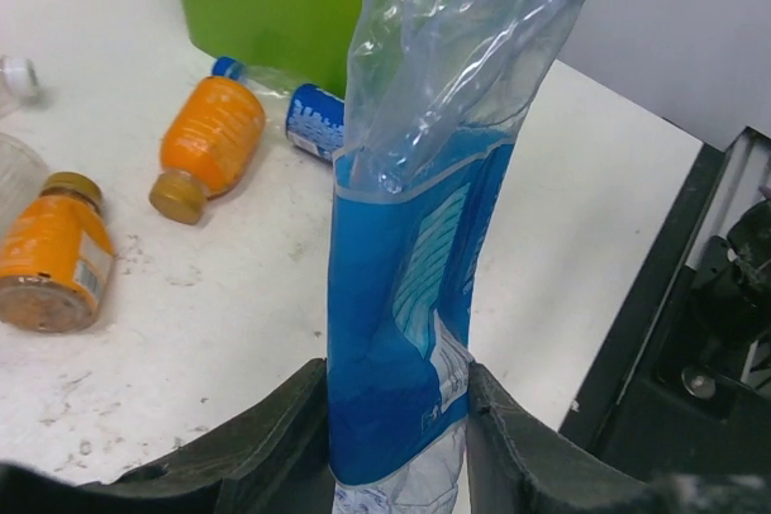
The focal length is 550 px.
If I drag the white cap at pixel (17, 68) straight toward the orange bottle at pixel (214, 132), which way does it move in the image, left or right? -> right
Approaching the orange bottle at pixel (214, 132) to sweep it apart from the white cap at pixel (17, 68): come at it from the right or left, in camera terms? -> left
